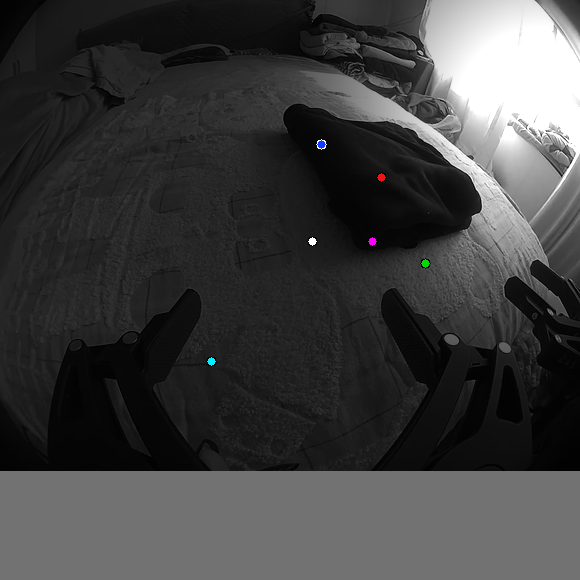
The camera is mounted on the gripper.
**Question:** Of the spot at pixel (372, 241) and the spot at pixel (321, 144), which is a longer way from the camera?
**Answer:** spot at pixel (321, 144)

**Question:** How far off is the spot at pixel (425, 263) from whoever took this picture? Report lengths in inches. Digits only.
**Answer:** 7.6

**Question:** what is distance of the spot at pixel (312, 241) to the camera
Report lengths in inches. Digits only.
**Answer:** 7.7

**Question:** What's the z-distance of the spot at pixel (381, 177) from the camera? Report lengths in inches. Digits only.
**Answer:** 7.2

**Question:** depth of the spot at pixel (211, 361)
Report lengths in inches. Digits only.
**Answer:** 4.7

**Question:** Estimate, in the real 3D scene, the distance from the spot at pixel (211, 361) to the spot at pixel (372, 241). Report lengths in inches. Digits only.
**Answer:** 6.2

